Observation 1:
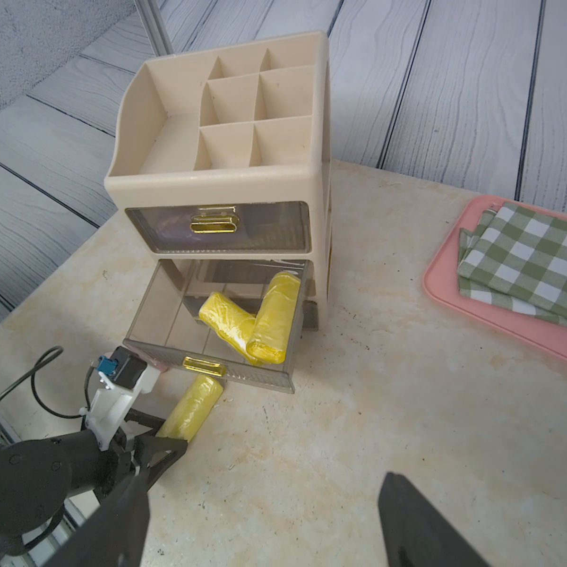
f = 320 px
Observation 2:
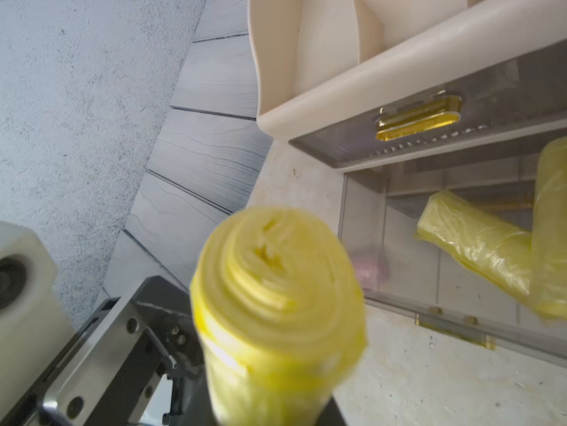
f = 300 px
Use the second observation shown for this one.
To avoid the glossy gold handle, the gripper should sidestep left.
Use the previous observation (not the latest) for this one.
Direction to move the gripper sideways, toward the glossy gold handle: left.
